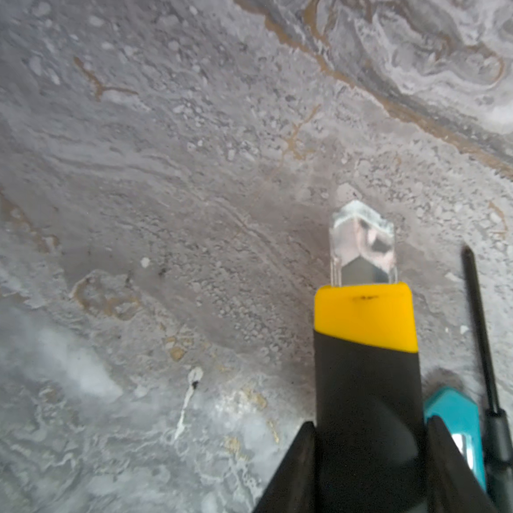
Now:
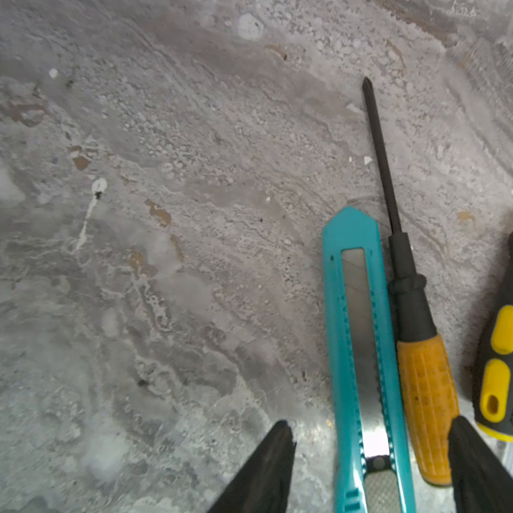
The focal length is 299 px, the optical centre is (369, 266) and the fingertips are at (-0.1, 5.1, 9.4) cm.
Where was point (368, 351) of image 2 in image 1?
out of view
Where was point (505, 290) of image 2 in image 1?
out of view
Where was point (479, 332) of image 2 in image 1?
out of view
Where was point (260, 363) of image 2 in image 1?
out of view
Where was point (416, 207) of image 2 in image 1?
[510, 373]
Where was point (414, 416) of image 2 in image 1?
out of view
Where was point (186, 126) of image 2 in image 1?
[282, 308]
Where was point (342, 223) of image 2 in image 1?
[443, 409]
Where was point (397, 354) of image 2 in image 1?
out of view
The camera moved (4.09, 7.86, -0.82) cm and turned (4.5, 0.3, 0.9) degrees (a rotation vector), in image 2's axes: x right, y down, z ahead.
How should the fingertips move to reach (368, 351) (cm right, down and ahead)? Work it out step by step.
In image 1: out of view, so can't triangulate
Depth by eye ≈ 12.5 cm
Right of the camera ≈ 0.0 cm
Down from the camera ≈ 3.3 cm
Offset = (right, down, depth) - fingertips = (0.0, 3.3, 12.5) - (-0.1, 5.1, 9.4) = (0.1, -1.8, 3.1) cm
Between the fingers? no
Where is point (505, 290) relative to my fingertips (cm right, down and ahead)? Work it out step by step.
In image 1: out of view, so can't triangulate
Depth by eye ≈ 13.0 cm
Right of the camera = (x - centre x) · depth / focal length = (505 - 369) · 13.0 / 299 = 5.9 cm
Down from the camera = (y - centre y) · depth / focal length = (290 - 266) · 13.0 / 299 = 1.0 cm
Offset = (right, down, depth) - fingertips = (5.9, 1.0, 13.0) - (-0.1, 5.1, 9.4) = (6.0, -4.1, 3.6) cm
Between the fingers? no
